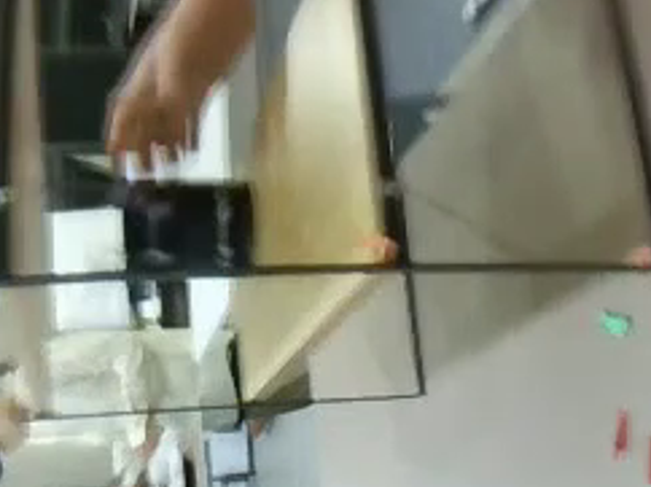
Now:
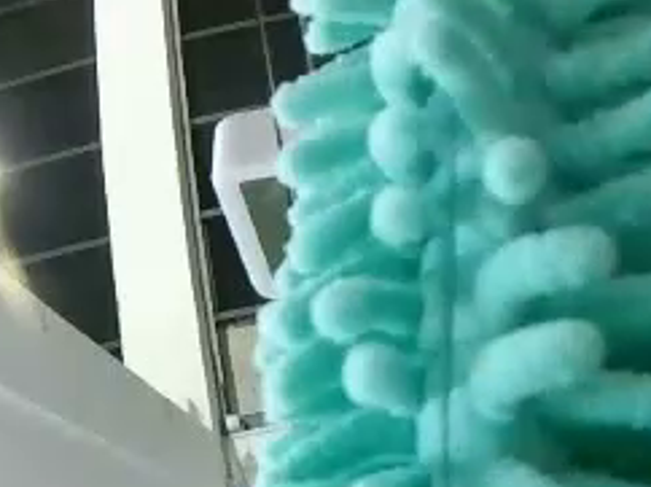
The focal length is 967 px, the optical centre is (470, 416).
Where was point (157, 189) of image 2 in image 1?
out of view
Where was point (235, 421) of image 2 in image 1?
out of view
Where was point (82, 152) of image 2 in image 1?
out of view
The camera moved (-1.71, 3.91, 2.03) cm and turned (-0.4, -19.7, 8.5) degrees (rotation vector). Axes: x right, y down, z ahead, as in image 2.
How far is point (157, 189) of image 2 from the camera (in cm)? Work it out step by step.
Match in image 1: out of view, so can't triangulate
Depth ≈ 572.5 cm
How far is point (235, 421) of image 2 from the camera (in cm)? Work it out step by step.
Match in image 1: out of view, so can't triangulate
Depth ≈ 578.2 cm
